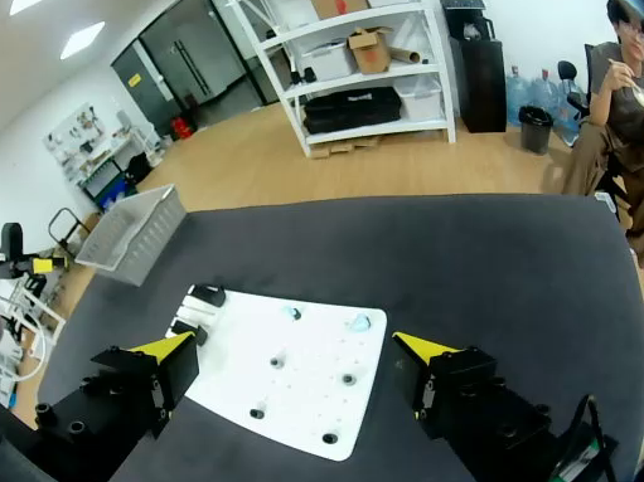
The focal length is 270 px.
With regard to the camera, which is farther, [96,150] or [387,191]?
[96,150]

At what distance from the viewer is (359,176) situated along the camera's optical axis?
5.732 feet

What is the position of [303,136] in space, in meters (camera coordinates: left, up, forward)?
(0.141, 0.825, 1.991)

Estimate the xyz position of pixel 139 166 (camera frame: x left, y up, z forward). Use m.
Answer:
(2.955, 1.240, 3.497)

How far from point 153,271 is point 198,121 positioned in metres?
4.39

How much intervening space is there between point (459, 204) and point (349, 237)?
0.16 metres

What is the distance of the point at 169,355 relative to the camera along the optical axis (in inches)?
3.18

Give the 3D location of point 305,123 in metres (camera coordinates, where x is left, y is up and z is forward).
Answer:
(0.120, 0.935, 1.984)

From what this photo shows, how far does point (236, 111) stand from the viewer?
12.207 ft

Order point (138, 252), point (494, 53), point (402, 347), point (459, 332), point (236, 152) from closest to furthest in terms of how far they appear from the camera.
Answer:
point (402, 347) < point (459, 332) < point (138, 252) < point (494, 53) < point (236, 152)

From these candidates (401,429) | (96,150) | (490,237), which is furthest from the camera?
(96,150)

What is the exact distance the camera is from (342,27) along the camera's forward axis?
148.3 centimetres

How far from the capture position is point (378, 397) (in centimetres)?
21.5

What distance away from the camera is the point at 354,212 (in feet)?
1.28

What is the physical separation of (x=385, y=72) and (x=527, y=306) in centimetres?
160.4

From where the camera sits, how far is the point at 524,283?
23.0cm

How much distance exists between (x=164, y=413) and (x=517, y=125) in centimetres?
241.8

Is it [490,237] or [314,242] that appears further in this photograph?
[314,242]

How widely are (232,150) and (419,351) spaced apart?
312.7cm

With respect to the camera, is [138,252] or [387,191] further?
[387,191]

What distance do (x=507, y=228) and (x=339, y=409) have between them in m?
0.29

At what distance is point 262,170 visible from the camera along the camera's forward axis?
2227mm

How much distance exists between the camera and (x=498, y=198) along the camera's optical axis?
318mm
